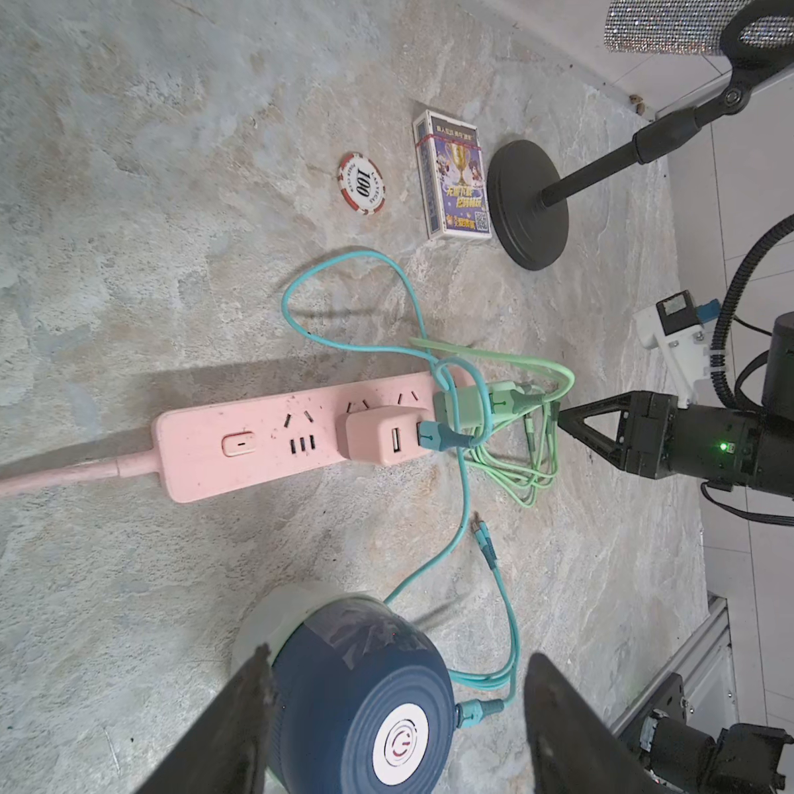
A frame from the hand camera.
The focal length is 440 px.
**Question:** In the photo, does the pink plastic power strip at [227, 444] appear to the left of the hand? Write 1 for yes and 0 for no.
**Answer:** 1

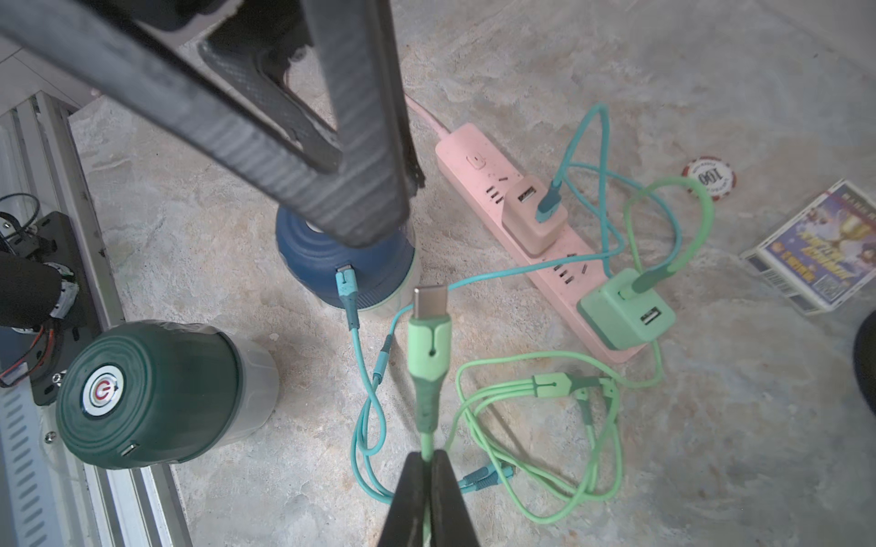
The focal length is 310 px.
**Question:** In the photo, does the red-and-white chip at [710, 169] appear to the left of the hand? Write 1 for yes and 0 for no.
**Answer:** 0

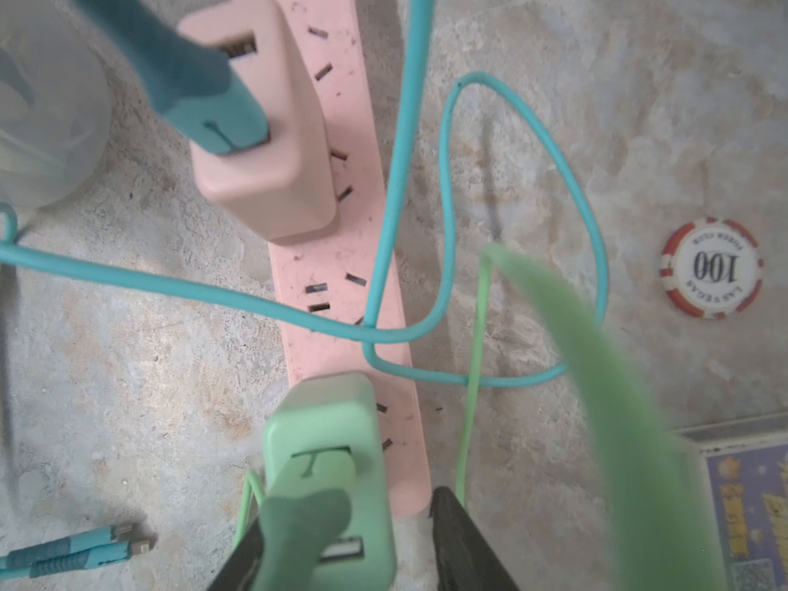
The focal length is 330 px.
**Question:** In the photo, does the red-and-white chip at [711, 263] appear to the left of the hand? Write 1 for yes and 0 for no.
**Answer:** 0

